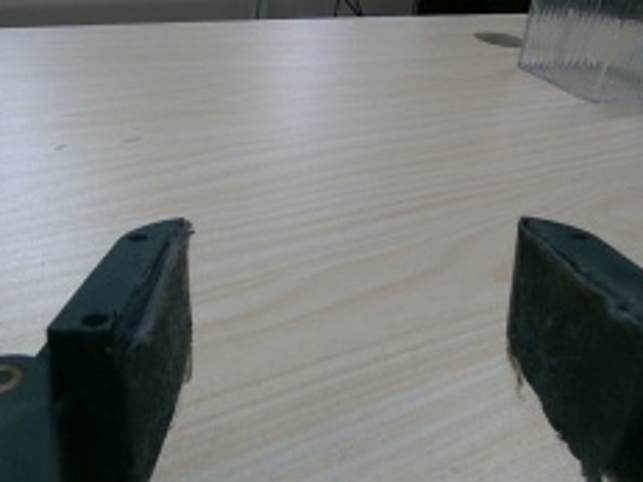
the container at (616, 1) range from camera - 37.7cm
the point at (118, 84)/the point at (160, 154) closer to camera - The point at (160, 154)
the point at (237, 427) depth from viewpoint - 15.9cm
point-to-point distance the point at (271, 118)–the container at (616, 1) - 23.4cm
